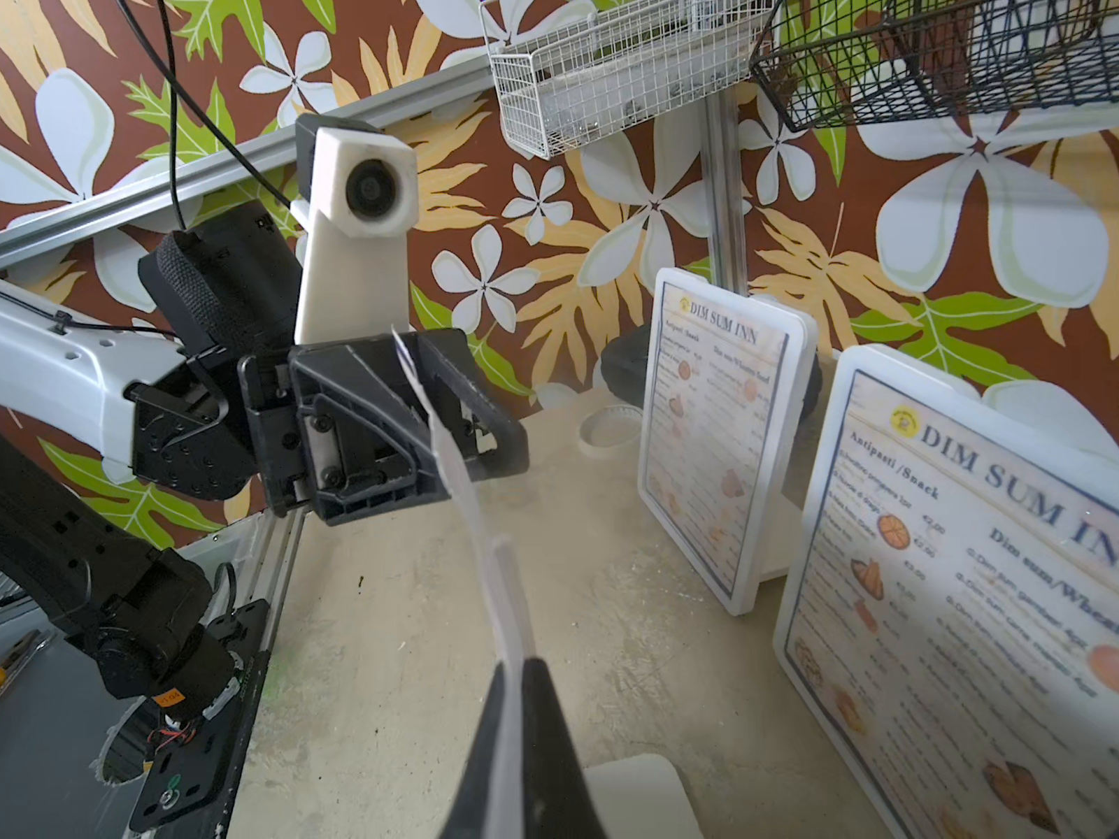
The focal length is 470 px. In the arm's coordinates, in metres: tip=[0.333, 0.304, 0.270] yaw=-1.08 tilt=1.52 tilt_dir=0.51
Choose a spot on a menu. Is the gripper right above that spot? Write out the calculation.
Menu: pixel (988, 636)
Going straight down, the gripper lands at: (519, 687)
Gap right in the image: about 0.157 m
Gap up in the image: about 0.065 m
Image right, in the arm's axes = (cos(yaw), sin(yaw)) = (cos(-1.08), sin(-1.08)) = (0.471, -0.882)
Image up, in the arm's axes = (-sin(yaw), cos(yaw)) = (0.882, 0.471)
Move = gap right * image right + gap up * image up = 0.157 * (0.471, -0.882) + 0.065 * (0.882, 0.471) = (0.131, -0.108) m
Goal = tip + move = (0.333, 0.304) + (0.131, -0.108) = (0.464, 0.196) m
Distance to move = sqrt(0.131^2 + (-0.108)^2) = 0.170 m
Lined up (within 0.02 m)? 0.170 >= 0.02, so no
